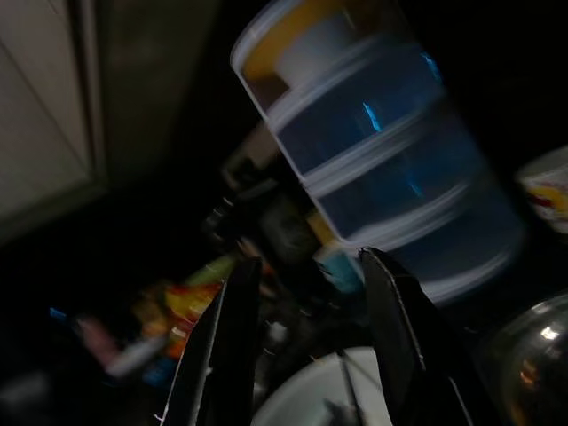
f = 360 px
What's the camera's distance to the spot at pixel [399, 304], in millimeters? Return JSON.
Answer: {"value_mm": 80}
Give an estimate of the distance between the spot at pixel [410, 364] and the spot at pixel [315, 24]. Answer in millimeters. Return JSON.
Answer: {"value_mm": 431}
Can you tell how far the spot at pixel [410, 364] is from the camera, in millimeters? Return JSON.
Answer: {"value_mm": 69}
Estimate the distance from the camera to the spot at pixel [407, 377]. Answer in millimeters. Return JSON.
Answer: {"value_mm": 70}
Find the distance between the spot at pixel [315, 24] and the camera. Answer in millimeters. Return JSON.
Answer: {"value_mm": 423}
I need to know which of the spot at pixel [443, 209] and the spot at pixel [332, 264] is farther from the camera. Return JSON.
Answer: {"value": "spot at pixel [332, 264]"}
